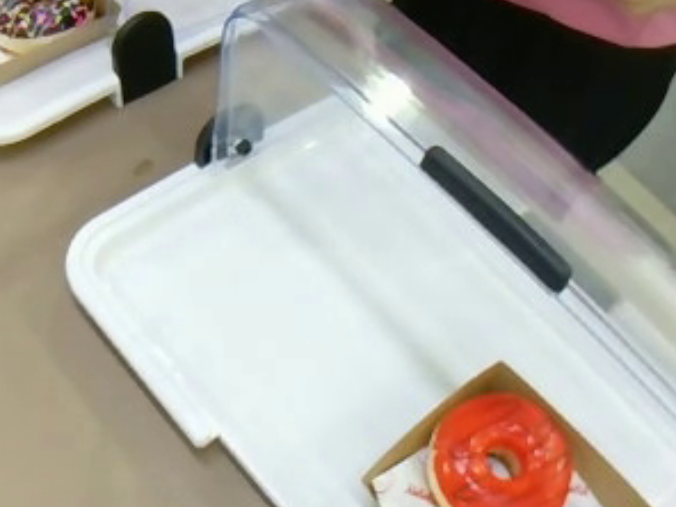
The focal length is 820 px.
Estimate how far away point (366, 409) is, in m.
0.532
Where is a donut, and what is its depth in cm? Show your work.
Pixel: (492, 432)
Edges: (428, 467), (572, 467)
Size in pixels = 572 - 428 = 144 px
Actual size ≈ 9.1 cm
Depth = focal length · actual size / size in pixels = 820 · 9.1 / 144 = 51.8 cm
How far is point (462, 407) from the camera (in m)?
0.510
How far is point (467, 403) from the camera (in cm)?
51.1
